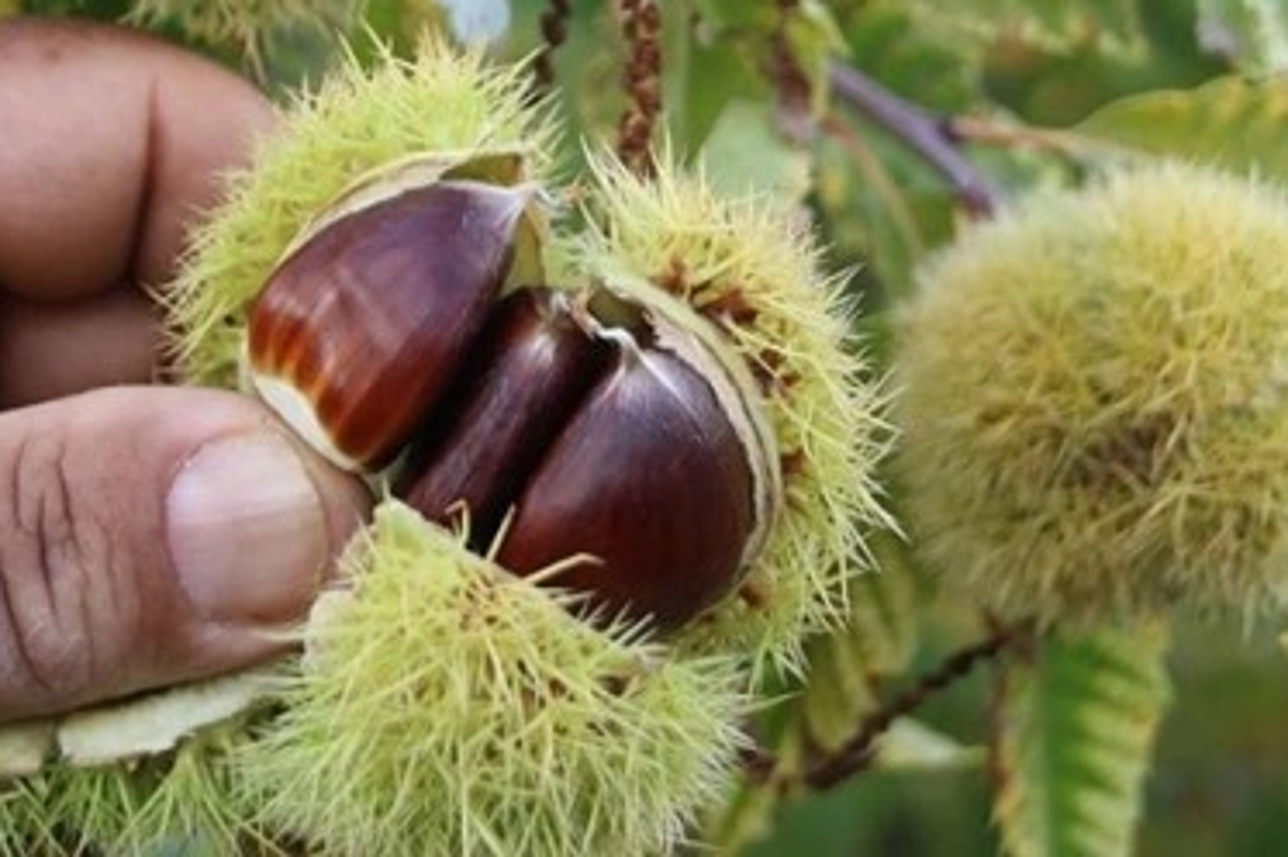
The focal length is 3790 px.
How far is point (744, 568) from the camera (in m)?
0.326
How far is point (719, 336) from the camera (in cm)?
32.6
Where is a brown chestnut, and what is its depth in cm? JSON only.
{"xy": [381, 316], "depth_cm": 32.4}
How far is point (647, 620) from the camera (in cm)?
32.0
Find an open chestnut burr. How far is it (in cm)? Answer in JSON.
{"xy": [516, 402], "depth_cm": 32.4}
